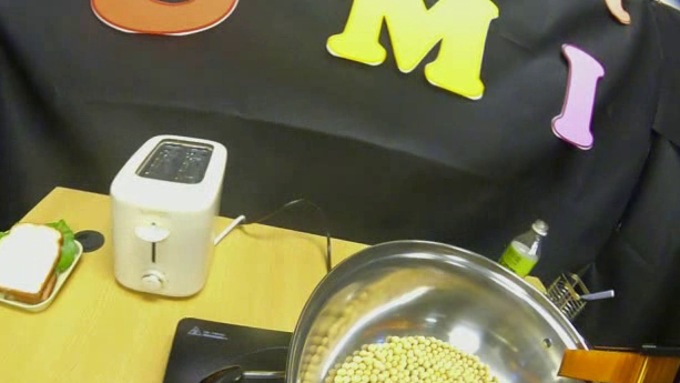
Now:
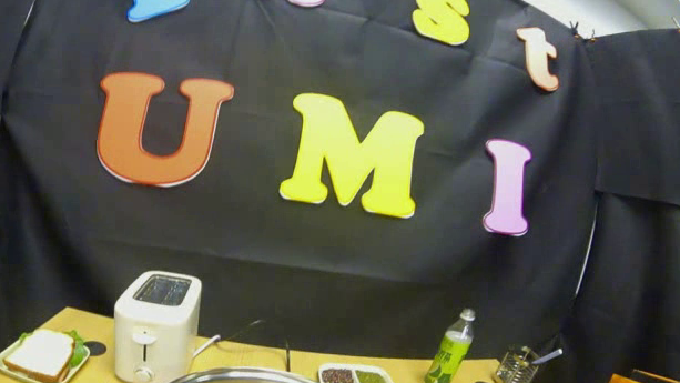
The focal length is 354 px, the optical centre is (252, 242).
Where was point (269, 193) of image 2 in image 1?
[313, 48]
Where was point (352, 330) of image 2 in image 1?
[394, 221]
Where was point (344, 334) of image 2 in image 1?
[390, 224]
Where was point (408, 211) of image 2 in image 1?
[476, 93]
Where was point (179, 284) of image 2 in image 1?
[196, 151]
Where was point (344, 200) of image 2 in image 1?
[405, 66]
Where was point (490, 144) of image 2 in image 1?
[566, 48]
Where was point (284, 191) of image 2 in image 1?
[332, 47]
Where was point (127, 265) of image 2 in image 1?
[127, 129]
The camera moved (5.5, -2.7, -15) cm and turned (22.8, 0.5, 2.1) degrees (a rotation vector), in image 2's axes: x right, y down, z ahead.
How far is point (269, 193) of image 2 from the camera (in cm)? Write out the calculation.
In image 1: (313, 48)
Lens distortion: too large to triangulate
Estimated depth ≈ 78.0 cm
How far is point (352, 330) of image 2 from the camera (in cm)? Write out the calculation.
In image 1: (394, 221)
Lens distortion: too large to triangulate
Estimated depth ≈ 85.7 cm
